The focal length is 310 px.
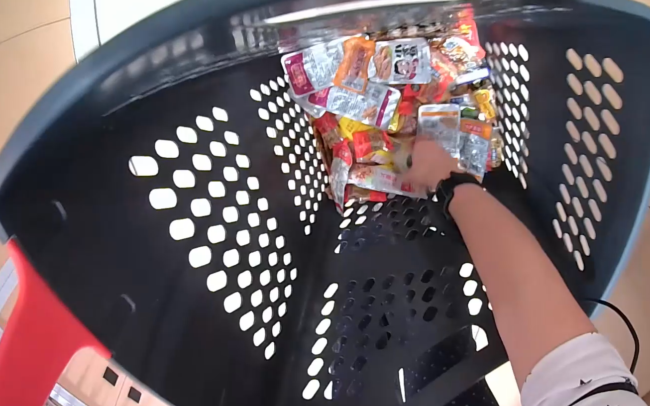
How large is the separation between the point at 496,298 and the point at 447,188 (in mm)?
161

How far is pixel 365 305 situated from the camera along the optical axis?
40.2 centimetres

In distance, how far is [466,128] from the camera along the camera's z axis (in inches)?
19.52

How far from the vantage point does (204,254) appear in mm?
261

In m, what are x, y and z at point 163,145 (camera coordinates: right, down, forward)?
(-0.142, -0.052, 0.238)

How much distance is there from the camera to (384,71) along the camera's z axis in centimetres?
44.4

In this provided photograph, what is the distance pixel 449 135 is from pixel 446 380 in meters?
0.410

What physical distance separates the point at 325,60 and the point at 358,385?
1.489ft

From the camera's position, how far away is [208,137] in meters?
0.290

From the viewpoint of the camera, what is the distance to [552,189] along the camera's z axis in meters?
0.336

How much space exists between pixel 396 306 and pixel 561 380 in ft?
0.872

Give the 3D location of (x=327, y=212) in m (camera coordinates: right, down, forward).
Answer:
(0.004, 0.019, 0.581)

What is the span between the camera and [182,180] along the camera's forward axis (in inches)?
9.80

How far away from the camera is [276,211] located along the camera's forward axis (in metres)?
0.402

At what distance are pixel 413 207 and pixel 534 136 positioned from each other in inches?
10.09

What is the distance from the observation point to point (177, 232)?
0.774 ft

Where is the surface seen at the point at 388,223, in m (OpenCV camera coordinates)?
(0.111, 0.036, 0.527)

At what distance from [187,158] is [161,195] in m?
0.047
